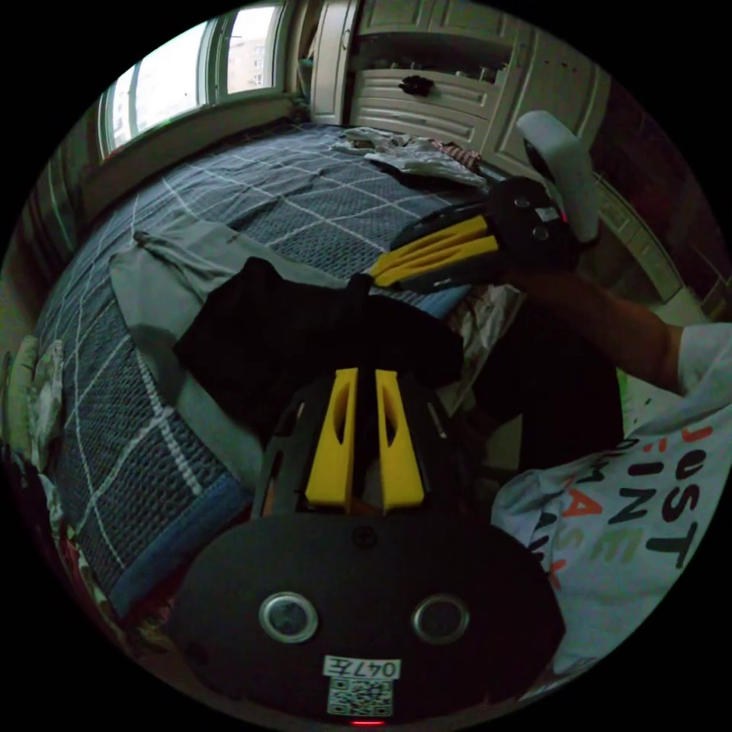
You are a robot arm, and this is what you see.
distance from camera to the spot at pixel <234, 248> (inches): 12
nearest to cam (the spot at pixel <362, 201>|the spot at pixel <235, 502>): spot at pixel <235, 502>
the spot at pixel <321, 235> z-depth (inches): 14
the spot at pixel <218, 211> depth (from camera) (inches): 15
